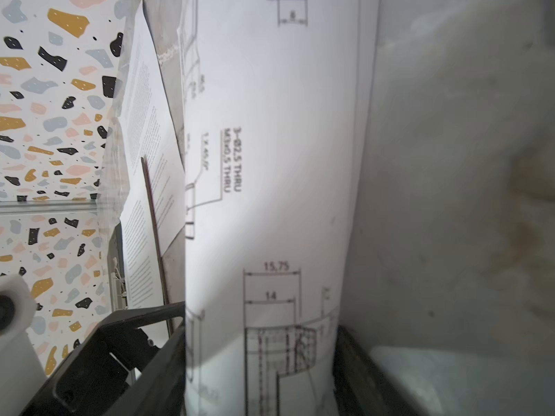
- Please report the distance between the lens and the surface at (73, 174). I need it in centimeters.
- 68.1 cm
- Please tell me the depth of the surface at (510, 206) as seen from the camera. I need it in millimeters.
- 62 mm
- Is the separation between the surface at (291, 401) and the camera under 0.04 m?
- No
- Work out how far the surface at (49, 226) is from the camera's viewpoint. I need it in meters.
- 0.741 m
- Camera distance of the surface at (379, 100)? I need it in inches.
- 3.3 in
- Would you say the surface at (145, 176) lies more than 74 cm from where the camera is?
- No
